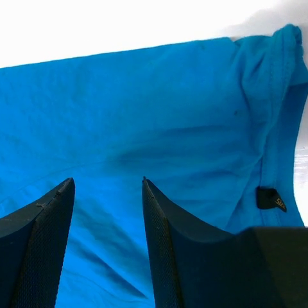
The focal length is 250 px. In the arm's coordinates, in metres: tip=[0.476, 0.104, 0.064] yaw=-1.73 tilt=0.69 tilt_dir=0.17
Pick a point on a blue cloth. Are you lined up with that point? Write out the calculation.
Blue cloth: at (106, 147)
Spot straight below the gripper: (125, 165)
Gap right in the image ≈ -0.015 m
Gap up in the image ≈ 0.013 m
Image right, in the arm's axes = (cos(yaw), sin(yaw)) = (cos(-1.73), sin(-1.73)) = (-0.159, -0.987)
Image up, in the arm's axes = (-sin(yaw), cos(yaw)) = (0.987, -0.159)
Move = gap right × image right + gap up × image up = -0.015 × (-0.159, -0.987) + 0.013 × (0.987, -0.159) = (0.015, 0.013) m
Target = tip + move = (0.476, 0.104) + (0.015, 0.013) = (0.491, 0.117) m
Length of the move = √(0.015² + 0.013²) = 0.01985 m
Lined up (within 0.02 m)? 0.01985 < 0.02, so yes
